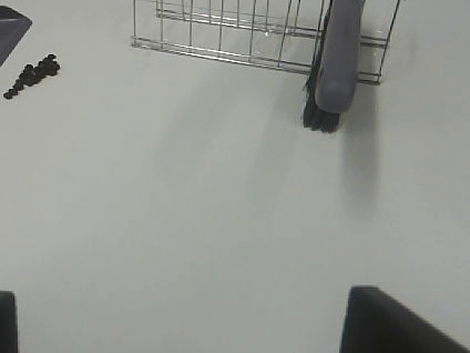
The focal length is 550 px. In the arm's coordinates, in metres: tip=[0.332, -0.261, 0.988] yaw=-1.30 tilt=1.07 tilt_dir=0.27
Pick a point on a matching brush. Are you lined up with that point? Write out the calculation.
Matching brush: at (334, 43)
Spot straight below the gripper: below the picture
Error right in the picture ≈ 0.132 m
Error up in the picture ≈ 0.314 m
Picture right, in the arm's axes = (cos(yaw), sin(yaw)) = (cos(-1.30), sin(-1.30)) = (0.267, -0.964)
Picture up, in the arm's axes = (-sin(yaw), cos(yaw)) = (0.964, 0.267)
Move = error right × picture right + error up × picture up = 0.132 × (0.267, -0.964) + 0.314 × (0.964, 0.267) = (0.338, -0.043) m
Target = tip + move = (0.332, -0.261) + (0.338, -0.043) = (0.670, -0.304) m
Distance to move = √(0.338² + (-0.043)²) = 0.341 m
Lined up (within 0.02 m)? 0.341 ≥ 0.02, so no
